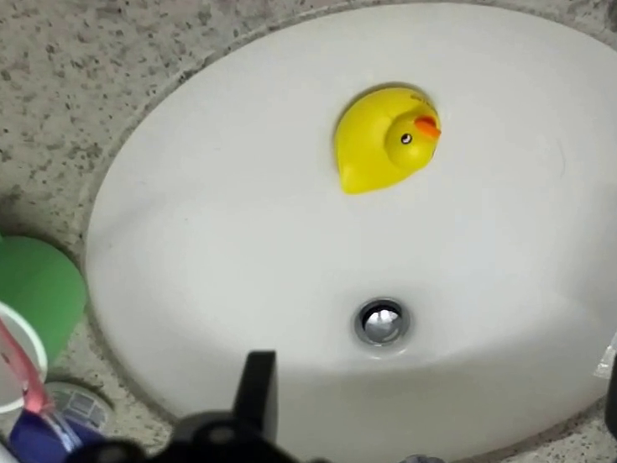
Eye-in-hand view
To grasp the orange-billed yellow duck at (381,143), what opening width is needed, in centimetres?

6.6 cm.

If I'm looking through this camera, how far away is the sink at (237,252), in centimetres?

41.9 cm.

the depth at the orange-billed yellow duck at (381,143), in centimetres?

37.3 cm.

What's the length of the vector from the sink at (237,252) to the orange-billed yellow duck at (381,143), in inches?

4.8 in.

